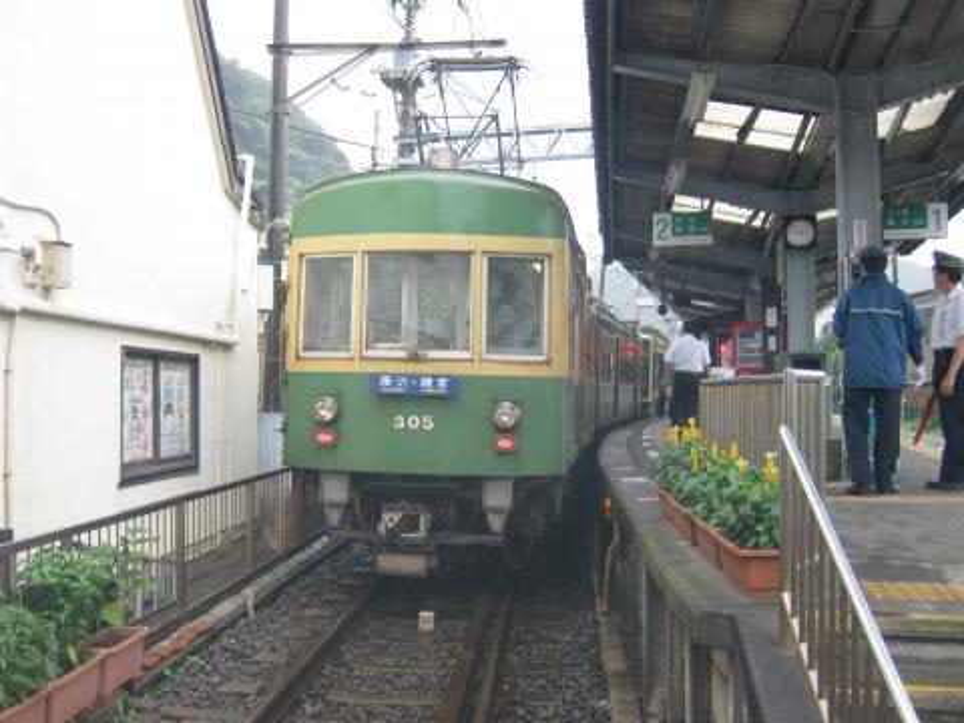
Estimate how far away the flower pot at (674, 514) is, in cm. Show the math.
Endpoints: (658, 491), (694, 536)
Real size ≈ 31.4 cm
Size in the image = √((694 - 658)² + (536 - 491)²) = 58 px
Focal length ≈ 1020 px
Distance = focal length · real size / size in the image = 1020 · 31.4 / 58 = 552.2 cm
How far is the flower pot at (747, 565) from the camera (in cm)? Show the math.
Endpoints: (719, 564), (780, 564)
Real size ≈ 22.4 cm
Size in the image = 780 - 719 = 61 px
Distance = focal length · real size / size in the image = 1020 · 22.4 / 61 = 374.6 cm
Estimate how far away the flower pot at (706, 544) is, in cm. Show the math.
Endpoints: (698, 518), (713, 564)
Real size ≈ 21.5 cm
Size in the image = √((713 - 698)² + (564 - 518)²) = 48 px
Distance = focal length · real size / size in the image = 1020 · 21.5 / 48 = 456.9 cm
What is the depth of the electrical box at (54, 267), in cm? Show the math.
Endpoints: (56, 239), (56, 289)
Real size ≈ 31.3 cm
Size in the image = 289 - 239 = 50 px
Distance = focal length · real size / size in the image = 1020 · 31.3 / 50 = 638.5 cm
